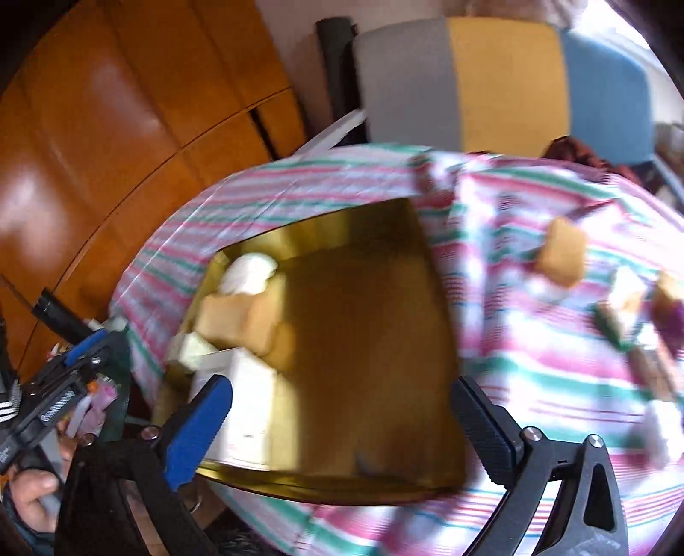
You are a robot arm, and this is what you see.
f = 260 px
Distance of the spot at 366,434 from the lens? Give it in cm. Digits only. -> 19.1
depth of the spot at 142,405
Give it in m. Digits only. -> 0.302
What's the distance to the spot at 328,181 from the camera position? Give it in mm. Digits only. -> 457
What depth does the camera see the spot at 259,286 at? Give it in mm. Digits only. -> 302
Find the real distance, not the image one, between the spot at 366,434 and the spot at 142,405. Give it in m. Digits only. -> 0.355
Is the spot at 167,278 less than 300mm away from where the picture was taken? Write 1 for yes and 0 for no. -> 0
